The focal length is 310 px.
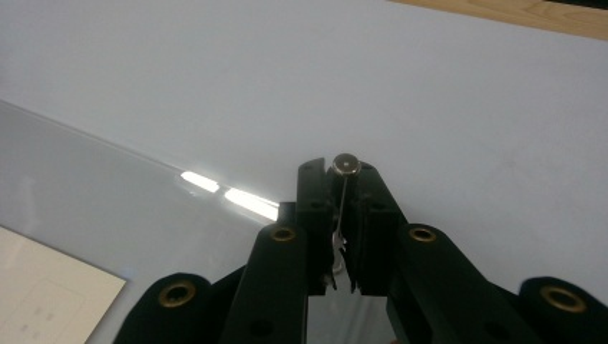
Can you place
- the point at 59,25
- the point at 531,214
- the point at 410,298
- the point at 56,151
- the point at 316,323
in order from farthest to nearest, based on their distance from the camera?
1. the point at 59,25
2. the point at 56,151
3. the point at 531,214
4. the point at 316,323
5. the point at 410,298

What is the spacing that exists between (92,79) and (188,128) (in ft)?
0.299

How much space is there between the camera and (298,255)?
6.6 centimetres

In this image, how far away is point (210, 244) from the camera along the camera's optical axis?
0.444 ft

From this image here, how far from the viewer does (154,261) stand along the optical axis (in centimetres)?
13.2

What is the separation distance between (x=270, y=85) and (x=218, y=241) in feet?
0.342

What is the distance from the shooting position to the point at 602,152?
0.153m

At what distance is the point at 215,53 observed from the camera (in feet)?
0.712

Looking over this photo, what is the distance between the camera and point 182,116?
0.182 meters

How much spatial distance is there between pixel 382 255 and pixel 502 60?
0.185 metres

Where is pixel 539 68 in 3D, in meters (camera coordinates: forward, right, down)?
(0.192, 0.146, -0.064)

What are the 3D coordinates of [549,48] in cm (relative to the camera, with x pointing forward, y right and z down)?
(20.3, 16.1, -8.1)

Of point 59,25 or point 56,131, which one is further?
point 59,25

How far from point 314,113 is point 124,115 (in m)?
0.114

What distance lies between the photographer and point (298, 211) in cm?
7.8

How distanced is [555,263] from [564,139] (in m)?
0.072

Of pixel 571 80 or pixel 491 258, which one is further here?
pixel 571 80

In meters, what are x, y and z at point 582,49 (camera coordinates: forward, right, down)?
(0.200, 0.180, -0.079)

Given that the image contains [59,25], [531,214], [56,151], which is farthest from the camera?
[59,25]

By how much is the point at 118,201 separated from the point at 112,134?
49 millimetres

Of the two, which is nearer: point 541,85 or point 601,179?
point 601,179

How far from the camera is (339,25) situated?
0.229 meters

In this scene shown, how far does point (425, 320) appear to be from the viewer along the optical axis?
0.058 meters
